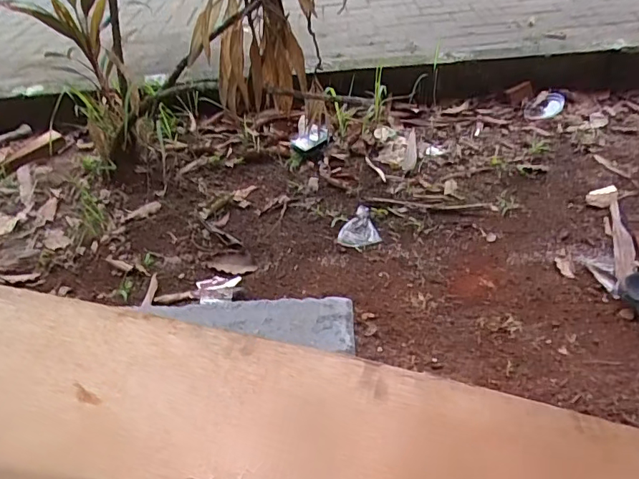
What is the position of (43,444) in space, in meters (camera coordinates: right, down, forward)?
(-0.197, 0.146, 0.355)

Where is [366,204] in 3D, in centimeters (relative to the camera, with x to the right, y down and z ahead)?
(10.3, -7.8, 109.0)

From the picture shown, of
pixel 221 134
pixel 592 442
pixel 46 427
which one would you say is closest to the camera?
pixel 46 427

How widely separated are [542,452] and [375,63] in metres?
1.231

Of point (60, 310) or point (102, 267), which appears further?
point (102, 267)

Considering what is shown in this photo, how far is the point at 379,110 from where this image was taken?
1.391m

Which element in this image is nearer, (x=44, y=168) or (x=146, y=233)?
(x=146, y=233)

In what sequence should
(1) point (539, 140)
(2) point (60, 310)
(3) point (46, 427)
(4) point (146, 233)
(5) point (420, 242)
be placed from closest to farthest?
1. (3) point (46, 427)
2. (2) point (60, 310)
3. (5) point (420, 242)
4. (4) point (146, 233)
5. (1) point (539, 140)

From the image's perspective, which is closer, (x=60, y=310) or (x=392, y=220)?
(x=60, y=310)

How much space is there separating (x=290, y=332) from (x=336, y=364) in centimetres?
8.8

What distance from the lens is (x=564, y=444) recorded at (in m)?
0.490

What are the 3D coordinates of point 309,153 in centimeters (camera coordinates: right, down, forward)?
(-2.6, -22.0, 126.6)

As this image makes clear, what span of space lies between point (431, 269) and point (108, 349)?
24.76 inches

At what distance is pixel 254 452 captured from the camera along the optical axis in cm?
38.9

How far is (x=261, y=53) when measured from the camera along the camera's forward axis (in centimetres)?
96.2

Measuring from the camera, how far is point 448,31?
2020 millimetres

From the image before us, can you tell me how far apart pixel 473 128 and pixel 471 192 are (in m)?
0.307

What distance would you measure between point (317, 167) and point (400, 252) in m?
0.371

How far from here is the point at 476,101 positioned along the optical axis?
144.1 centimetres

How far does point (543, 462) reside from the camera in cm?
46.7

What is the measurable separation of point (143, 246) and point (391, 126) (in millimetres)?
723

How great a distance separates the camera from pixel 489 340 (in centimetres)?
76.6

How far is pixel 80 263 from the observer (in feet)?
3.365
